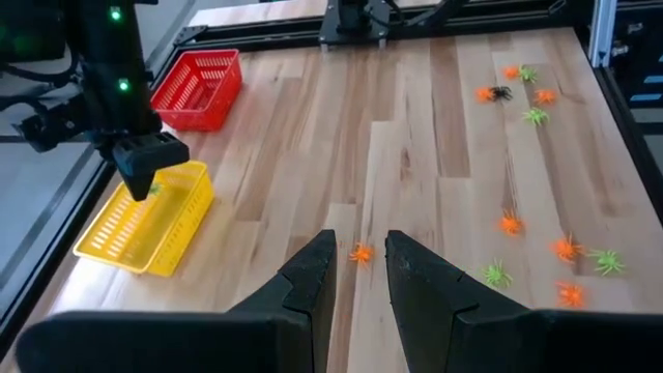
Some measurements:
Question: If the image centre were the origin and the x-axis pointed left, would the yellow basket at (137, 237)'s x value be negative or positive? Return JSON.
Answer: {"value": "positive"}

Question: To extend this photo's scene beyond the light green spider at (498, 279), continuing away from the gripper, should I add canvas on the left or right edge? Return JSON.
Answer: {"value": "right"}

Question: Which side of the image, left or right, is farther from the yellow basket at (137, 237)? Return JSON.
Answer: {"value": "right"}

